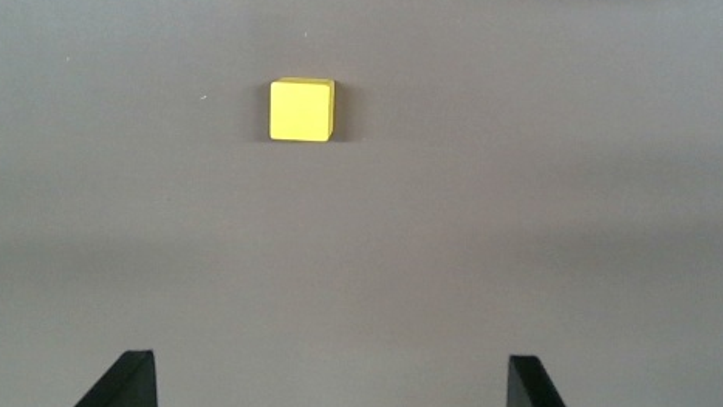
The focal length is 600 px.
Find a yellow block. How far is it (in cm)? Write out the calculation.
Pixel: (302, 102)
Endpoints: (271, 109), (333, 109)
Apparent size = 333 - 271 = 62 px
True size ≈ 5.3 cm
Depth = focal length × true size / apparent size = 600 × 5.3 / 62 = 51.3 cm
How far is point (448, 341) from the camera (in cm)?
60.8
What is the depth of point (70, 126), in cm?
57.0
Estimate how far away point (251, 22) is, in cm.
54.6
